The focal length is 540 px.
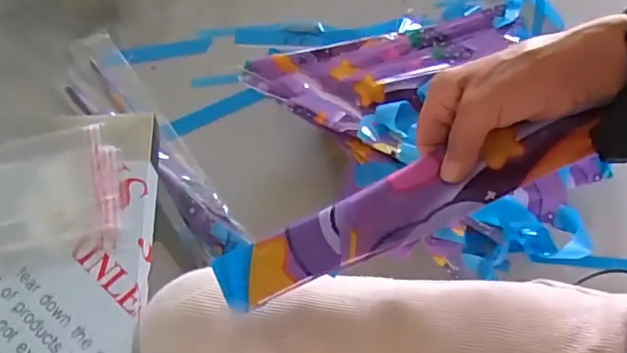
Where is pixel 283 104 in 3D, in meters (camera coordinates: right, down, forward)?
(-0.055, -0.130, 0.982)

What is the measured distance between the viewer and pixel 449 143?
385 millimetres

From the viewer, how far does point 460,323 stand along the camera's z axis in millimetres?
379

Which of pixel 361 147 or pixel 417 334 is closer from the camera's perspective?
pixel 417 334

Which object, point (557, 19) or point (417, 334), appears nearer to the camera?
point (417, 334)

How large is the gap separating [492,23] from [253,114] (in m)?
0.503

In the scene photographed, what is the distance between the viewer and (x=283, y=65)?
1017 mm

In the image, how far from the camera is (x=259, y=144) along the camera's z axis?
99.9 centimetres

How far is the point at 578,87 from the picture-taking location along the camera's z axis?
1.124 feet

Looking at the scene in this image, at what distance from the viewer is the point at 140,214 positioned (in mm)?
505

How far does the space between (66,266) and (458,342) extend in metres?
0.337

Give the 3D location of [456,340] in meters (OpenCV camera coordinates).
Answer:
(0.098, 0.113, 0.371)

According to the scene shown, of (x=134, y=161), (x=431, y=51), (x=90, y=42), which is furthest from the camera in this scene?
(x=90, y=42)

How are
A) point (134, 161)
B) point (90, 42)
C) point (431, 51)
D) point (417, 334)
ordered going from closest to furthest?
1. point (417, 334)
2. point (134, 161)
3. point (431, 51)
4. point (90, 42)

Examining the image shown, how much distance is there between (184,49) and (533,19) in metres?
0.768

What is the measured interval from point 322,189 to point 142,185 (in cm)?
50.1

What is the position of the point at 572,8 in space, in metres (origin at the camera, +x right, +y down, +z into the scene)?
(0.610, -0.396, 1.273)

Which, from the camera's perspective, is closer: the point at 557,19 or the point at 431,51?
the point at 431,51

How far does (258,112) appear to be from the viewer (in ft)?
3.317

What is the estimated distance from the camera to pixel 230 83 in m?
1.085

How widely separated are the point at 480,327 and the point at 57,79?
106.3cm

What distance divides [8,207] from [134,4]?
970 millimetres

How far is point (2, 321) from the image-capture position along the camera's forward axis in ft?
1.497
